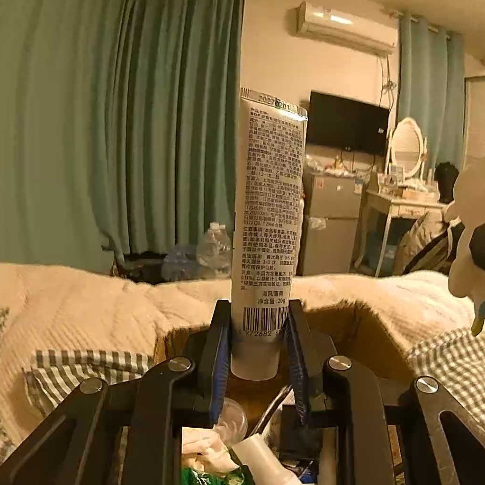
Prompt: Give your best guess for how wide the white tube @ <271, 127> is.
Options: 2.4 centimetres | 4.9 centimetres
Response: 2.4 centimetres

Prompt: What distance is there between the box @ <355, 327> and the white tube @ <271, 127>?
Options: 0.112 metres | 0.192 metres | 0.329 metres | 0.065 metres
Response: 0.329 metres

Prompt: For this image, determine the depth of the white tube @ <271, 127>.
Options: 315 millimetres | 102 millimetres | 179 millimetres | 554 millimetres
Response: 102 millimetres

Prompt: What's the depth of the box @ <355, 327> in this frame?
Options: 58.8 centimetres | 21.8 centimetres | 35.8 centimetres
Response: 35.8 centimetres

